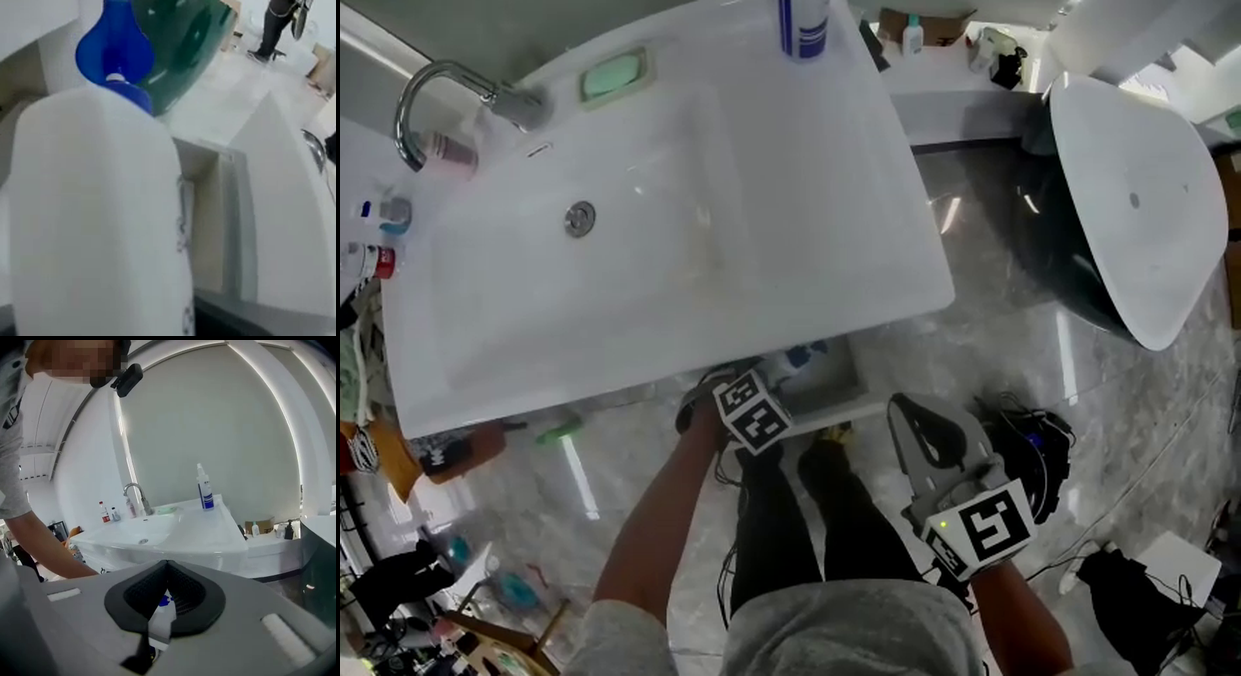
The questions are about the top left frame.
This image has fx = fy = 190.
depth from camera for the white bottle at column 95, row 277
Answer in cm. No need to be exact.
4
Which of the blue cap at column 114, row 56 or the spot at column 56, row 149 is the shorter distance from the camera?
spot at column 56, row 149
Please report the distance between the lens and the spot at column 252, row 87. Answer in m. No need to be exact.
1.80
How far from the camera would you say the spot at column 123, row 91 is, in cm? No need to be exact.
8
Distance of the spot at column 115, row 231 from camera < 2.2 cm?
No.
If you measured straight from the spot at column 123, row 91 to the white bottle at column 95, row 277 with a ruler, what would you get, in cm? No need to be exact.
7
